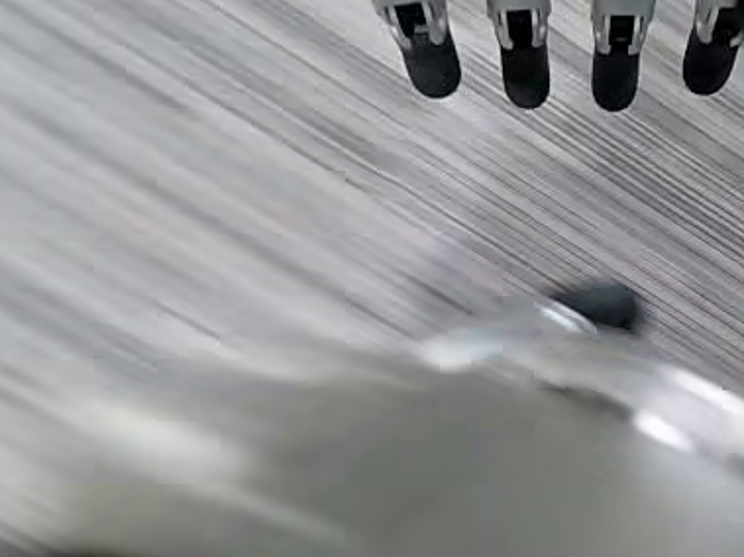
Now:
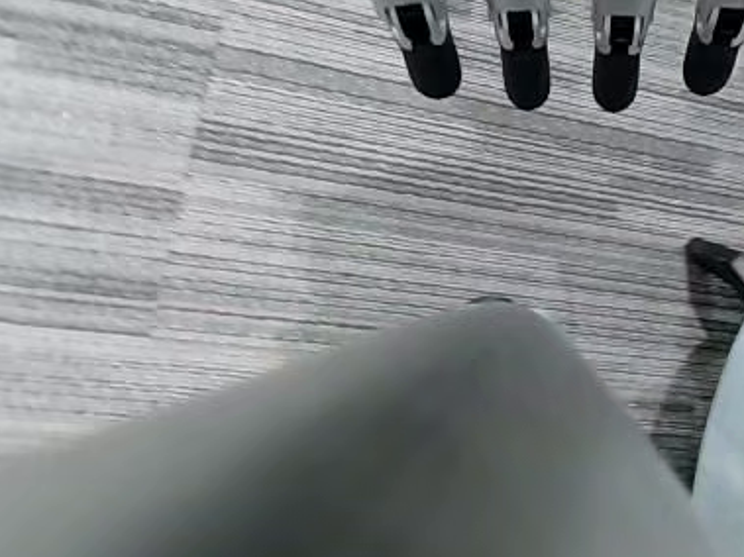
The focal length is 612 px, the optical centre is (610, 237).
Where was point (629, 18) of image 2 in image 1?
on the gripper
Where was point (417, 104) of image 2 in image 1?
hidden
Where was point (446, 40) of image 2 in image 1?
on the gripper
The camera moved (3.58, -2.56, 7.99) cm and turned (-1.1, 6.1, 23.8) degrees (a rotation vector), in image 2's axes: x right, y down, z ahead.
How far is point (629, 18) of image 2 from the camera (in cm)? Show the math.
In image 1: it moves with the camera, so can't triangulate
Depth by eye: about 16.5 cm
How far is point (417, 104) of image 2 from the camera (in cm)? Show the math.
In image 1: hidden, so can't triangulate
Depth by eye: about 51.6 cm
